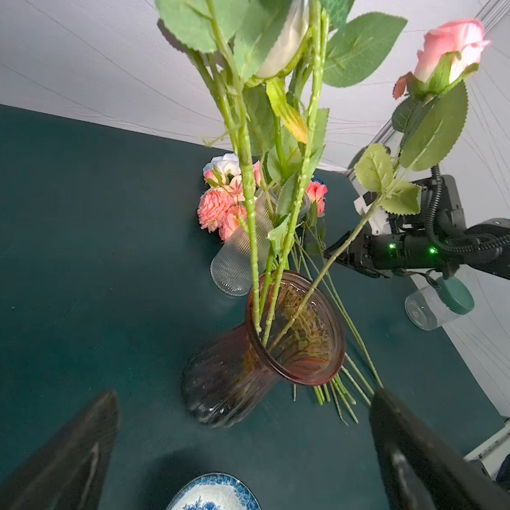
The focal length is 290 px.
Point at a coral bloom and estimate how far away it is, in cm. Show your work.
Pixel: (215, 200)
Endpoints: (201, 227), (224, 189)
Size in the image = √((224 − 201)² + (227 − 189)²) = 44 px
True size ≈ 7.5 cm
Distance from the camera = focal length × true size ÷ size in the image = 290 × 7.5 ÷ 44 = 49.4 cm
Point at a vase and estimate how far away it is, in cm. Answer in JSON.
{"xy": [232, 374], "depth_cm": 28.9}
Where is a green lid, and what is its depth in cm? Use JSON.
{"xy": [456, 296], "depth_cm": 59.4}
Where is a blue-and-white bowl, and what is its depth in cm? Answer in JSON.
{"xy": [215, 491], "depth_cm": 30.4}
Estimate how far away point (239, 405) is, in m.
0.31
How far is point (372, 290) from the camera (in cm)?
65.7
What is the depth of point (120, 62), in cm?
52.2
